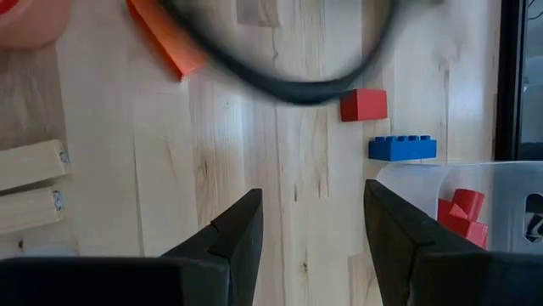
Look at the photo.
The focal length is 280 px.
**Looking at the gripper camera image, is the blue brick at (x=402, y=148) narrower than 6 cm?**
yes

**Measured from the camera, is the wood block at (x=35, y=162) farther or closer than the blue brick at (x=402, y=148)?**
closer

**Which side of the blue brick at (x=402, y=148) is the wood block at (x=35, y=162) on in the image, left or right?**
left

